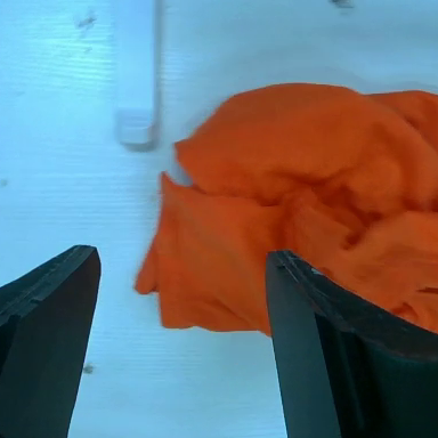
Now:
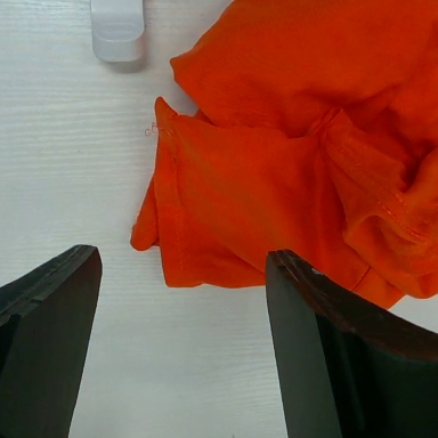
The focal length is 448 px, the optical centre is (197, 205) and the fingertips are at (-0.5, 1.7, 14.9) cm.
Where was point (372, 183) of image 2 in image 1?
[327, 244]
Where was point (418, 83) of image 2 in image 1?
[366, 169]
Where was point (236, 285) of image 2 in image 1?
[222, 329]
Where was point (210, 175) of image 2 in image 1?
[200, 232]
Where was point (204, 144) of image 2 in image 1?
[197, 208]
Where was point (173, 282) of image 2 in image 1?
[169, 323]
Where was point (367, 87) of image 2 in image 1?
[324, 170]
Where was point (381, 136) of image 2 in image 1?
[341, 209]
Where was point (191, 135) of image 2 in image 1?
[187, 201]
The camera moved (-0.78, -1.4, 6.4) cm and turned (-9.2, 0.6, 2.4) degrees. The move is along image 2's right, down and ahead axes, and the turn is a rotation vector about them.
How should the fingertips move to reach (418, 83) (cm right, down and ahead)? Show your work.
In image 1: (366, 169)
Lens distortion: small
Corrected for the turn = (366, 169) rotated by (9.2, -0.6, -2.4) degrees = (362, 88)
Parallax in x = 362 - 418 = -56 px
Pixels from centre = 362 - 197 = 165 px
Depth = (focal length * move right - pixels from centre * move ahead) / parallax = (448 * (-0.78) - 165 * 6.4) / (-56) = (-349.44 - 1056) / (-56) = -1405.44 / (-56) = 25.1 cm
Right of the camera: about 12.6 cm
Down from the camera: about -6.9 cm
Offset = (right, down, depth) - fingertips = (12.6, -6.9, 25.1) - (-0.5, 1.7, 14.9) = (13.1, -8.6, 10.2) cm
Between the fingers? no
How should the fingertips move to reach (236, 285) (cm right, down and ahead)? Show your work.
In image 1: (222, 329)
Lens distortion: small
Corrected for the turn = (222, 329) rotated by (9.2, -0.6, -2.4) degrees = (220, 253)
Parallax in y = 253 - 285 = -32 px
Pixels from centre = 253 - 205 = 48 px
Depth = (focal length * move down - pixels from centre * move ahead) / parallax = (448 * (-1.4) - 48 * 6.4) / (-32) = (-627.2 - 307.2) / (-32) = -934.4 / (-32) = 29.2 cm
Right of the camera = (x - centre x) * depth / focal length = (236 - 197) * 29.2 / 448 = 2.5 cm
Down from the camera = (y - centre y) * depth / focal length = (285 - 205) * 29.2 / 448 = 5.2 cm
Offset = (right, down, depth) - fingertips = (2.5, 5.2, 29.2) - (-0.5, 1.7, 14.9) = (3.0, 3.5, 14.3) cm
Between the fingers? no
